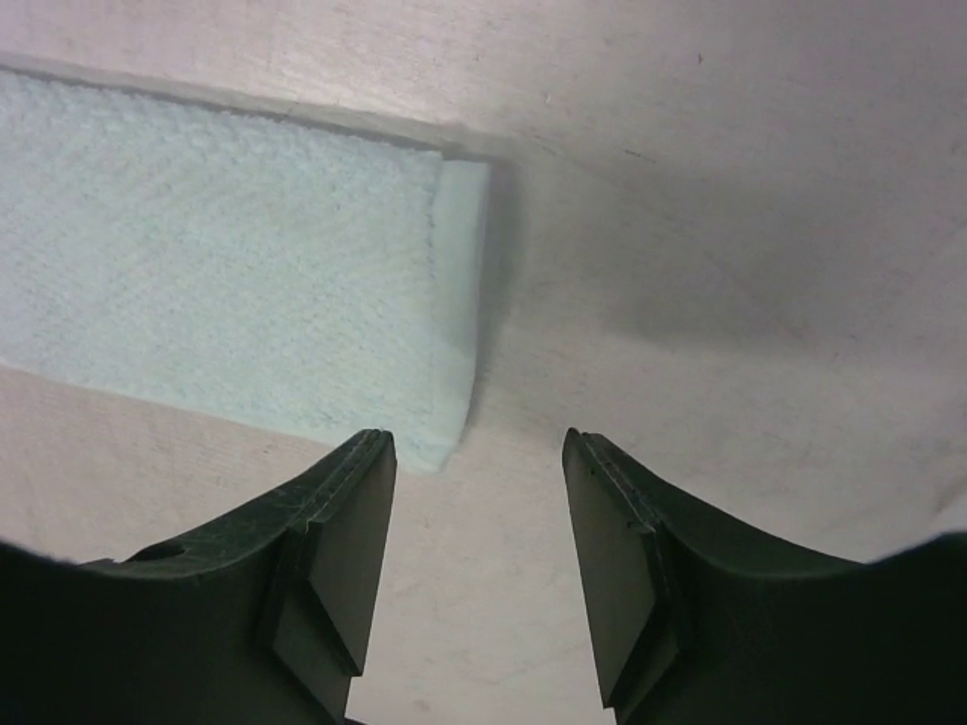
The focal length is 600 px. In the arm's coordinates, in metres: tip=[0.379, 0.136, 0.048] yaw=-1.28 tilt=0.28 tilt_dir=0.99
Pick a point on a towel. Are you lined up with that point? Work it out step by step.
Towel: pixel (266, 272)
Going straight down, the gripper lands at: (495, 337)
Offset right in the image ≈ -0.073 m
Offset up in the image ≈ 0.015 m
Image right, in the arm's axes = (cos(yaw), sin(yaw)) = (cos(-1.28), sin(-1.28)) = (0.287, -0.958)
Image up, in the arm's axes = (-sin(yaw), cos(yaw)) = (0.958, 0.287)
Move = offset right × image right + offset up × image up = -0.073 × (0.287, -0.958) + 0.015 × (0.958, 0.287) = (-0.007, 0.074) m
Goal = tip + move = (0.379, 0.136) + (-0.007, 0.074) = (0.372, 0.210) m
Length of the move = √((-0.007)² + 0.074²) = 0.074 m
Lined up (within 0.02 m)? 0.074 ≥ 0.02, so no
